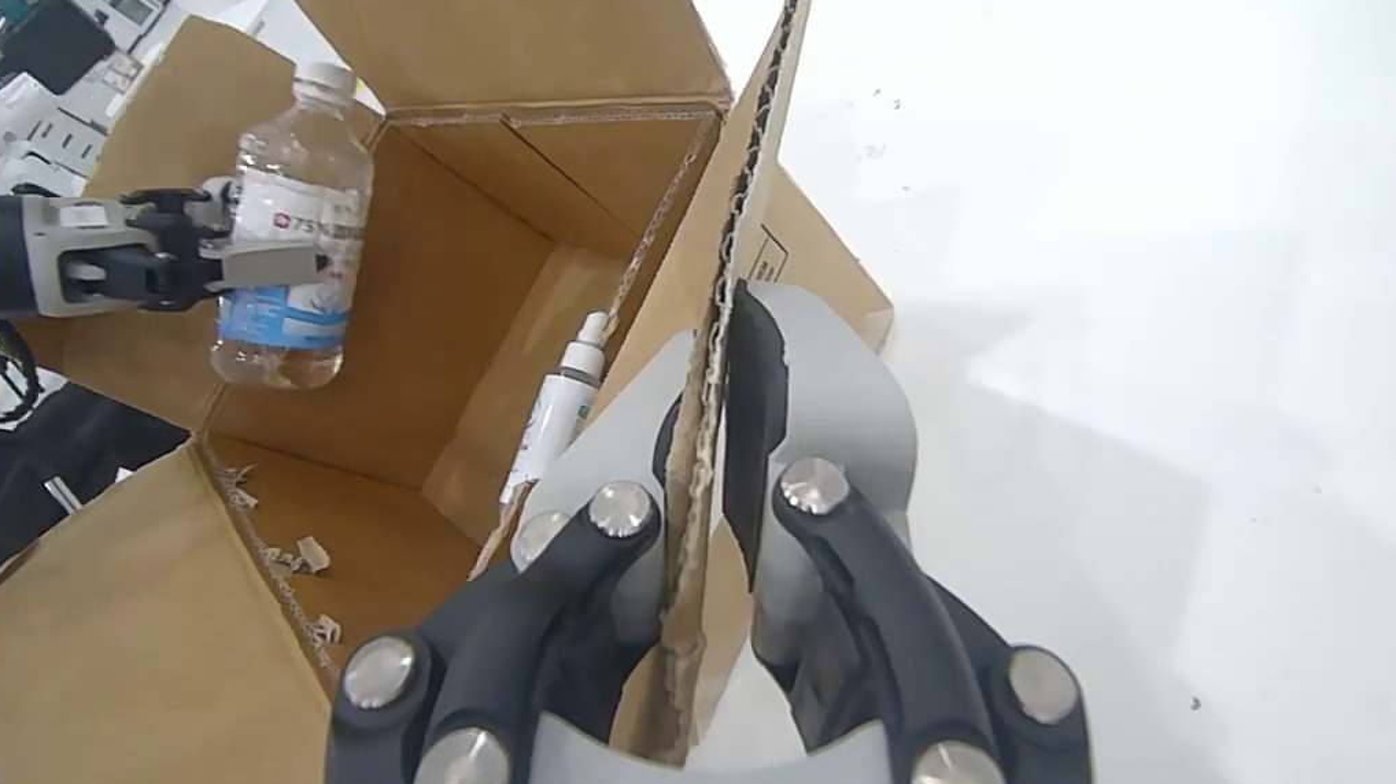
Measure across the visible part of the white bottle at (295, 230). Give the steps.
True size ~ 17.2 cm
Edge pixels: (274, 387), (319, 62)
Apparent size = sqrt((319 - 274)**2 + (387 - 62)**2) = 328 px
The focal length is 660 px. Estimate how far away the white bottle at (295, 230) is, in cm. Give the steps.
Depth = focal length * true size / apparent size = 660 * 17.2 / 328 = 34.6 cm
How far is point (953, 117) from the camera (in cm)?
36.8
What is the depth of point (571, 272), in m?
0.476
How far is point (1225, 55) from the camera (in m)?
0.294
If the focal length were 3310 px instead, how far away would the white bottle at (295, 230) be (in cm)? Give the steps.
Depth = focal length * true size / apparent size = 3310 * 17.2 / 328 = 173.6 cm
